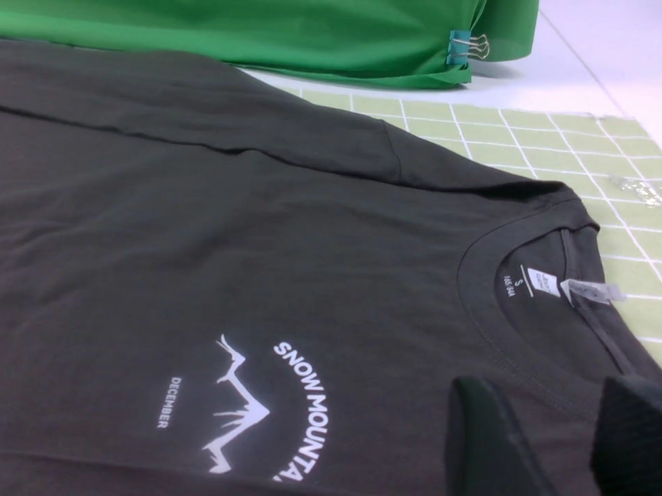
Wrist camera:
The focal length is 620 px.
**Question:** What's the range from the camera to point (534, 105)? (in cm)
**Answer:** 66.4 cm

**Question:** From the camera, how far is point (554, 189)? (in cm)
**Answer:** 48.5 cm

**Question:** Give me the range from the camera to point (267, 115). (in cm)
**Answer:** 54.3 cm

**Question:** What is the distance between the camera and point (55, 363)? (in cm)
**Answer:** 29.4 cm

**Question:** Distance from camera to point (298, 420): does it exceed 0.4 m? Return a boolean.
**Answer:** false

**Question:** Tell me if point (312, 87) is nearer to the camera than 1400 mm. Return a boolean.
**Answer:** true

